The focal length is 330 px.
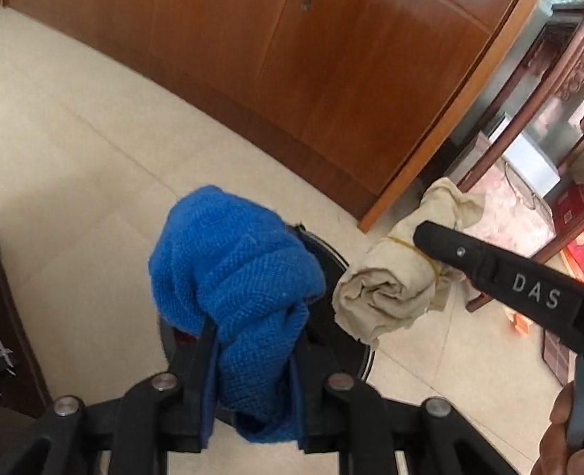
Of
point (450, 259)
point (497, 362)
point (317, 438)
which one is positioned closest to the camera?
point (317, 438)

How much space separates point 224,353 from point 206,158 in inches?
28.51

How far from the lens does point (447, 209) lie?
0.171 meters

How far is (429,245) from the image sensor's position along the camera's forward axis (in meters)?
0.156

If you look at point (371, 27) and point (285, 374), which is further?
point (371, 27)

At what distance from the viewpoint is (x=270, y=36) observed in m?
0.608

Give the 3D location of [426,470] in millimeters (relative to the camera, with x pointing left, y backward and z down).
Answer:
(-32, -54, 51)

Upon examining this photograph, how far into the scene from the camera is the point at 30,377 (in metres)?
0.290

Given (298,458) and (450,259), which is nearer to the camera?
(450,259)

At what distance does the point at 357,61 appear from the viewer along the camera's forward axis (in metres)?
0.564

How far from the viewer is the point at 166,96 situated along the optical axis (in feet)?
2.773

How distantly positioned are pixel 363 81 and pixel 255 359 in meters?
0.625

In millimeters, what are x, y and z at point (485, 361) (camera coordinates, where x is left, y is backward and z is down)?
(-548, -733, 333)

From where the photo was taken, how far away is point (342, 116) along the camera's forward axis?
26.03 inches

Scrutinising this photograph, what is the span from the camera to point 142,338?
0.475 meters

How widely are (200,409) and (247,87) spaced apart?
778 millimetres

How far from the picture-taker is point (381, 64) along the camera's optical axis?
544mm

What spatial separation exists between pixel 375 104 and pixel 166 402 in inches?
25.67

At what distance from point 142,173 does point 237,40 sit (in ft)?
1.257

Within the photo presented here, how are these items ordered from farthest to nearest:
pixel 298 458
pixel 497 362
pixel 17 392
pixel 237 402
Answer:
pixel 497 362 > pixel 298 458 > pixel 17 392 > pixel 237 402

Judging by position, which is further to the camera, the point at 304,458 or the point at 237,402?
the point at 304,458

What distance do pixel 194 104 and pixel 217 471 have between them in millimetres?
889

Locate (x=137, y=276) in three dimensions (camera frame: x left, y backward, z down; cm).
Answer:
(27.6, -52.9, 7.1)
